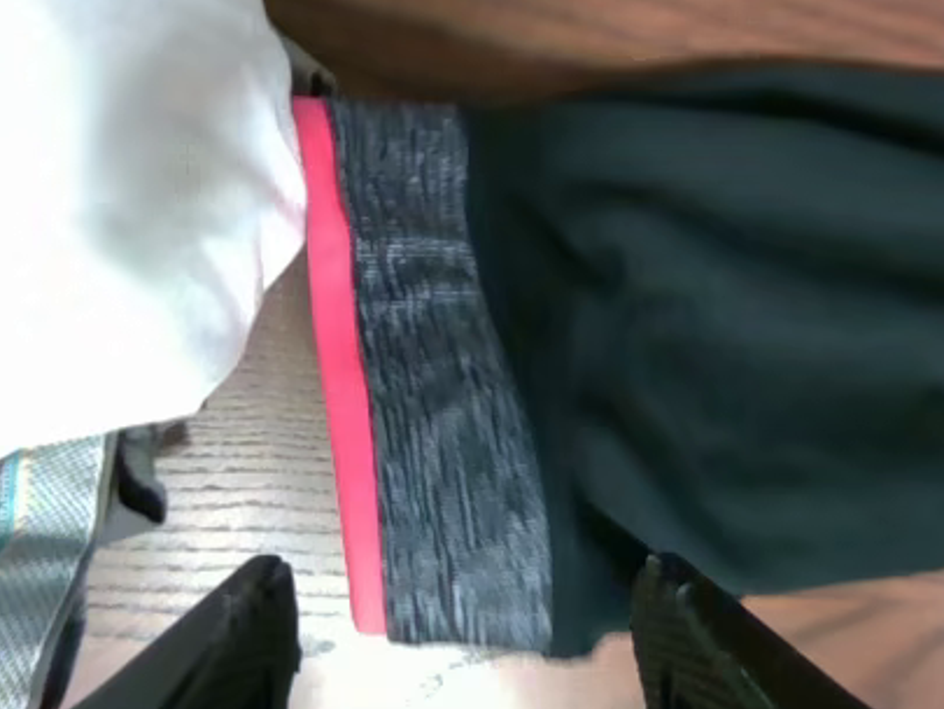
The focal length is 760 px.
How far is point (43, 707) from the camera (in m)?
0.171
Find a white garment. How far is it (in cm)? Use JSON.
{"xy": [12, 192], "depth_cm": 12.6}
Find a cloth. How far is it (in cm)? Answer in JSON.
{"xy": [784, 337], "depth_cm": 27.9}
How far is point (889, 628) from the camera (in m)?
0.310
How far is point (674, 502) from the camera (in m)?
0.274
